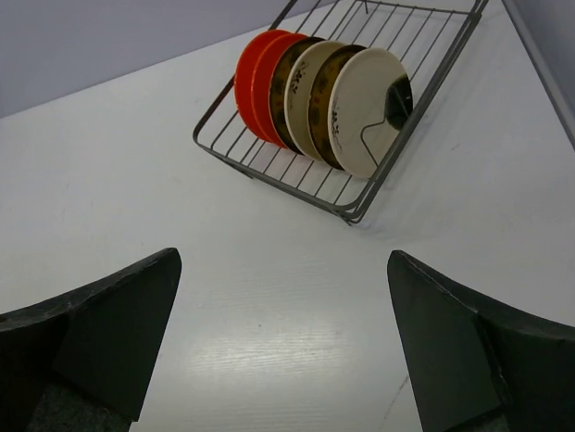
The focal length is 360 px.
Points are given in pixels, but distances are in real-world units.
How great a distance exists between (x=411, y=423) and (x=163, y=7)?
2.448 feet

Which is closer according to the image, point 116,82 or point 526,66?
point 526,66

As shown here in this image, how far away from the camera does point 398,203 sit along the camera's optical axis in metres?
0.453

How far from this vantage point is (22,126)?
828 mm

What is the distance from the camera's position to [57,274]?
23.66 inches

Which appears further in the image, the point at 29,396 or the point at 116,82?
the point at 116,82

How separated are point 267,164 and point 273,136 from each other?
81 millimetres

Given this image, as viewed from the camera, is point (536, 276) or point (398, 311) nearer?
point (398, 311)

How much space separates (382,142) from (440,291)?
39.2 cm

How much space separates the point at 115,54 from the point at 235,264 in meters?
0.544

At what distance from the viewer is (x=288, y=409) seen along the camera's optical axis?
404 mm

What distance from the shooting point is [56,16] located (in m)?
0.667

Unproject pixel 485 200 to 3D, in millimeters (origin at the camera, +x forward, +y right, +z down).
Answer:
(418, 232, -18)

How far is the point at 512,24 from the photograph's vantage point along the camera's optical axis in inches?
19.72

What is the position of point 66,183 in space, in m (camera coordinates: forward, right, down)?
(0.692, -0.419, -0.062)

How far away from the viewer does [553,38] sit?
466mm

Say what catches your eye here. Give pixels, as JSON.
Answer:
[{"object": "dark wire dish rack", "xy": [269, 173]}]

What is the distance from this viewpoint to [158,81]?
726mm
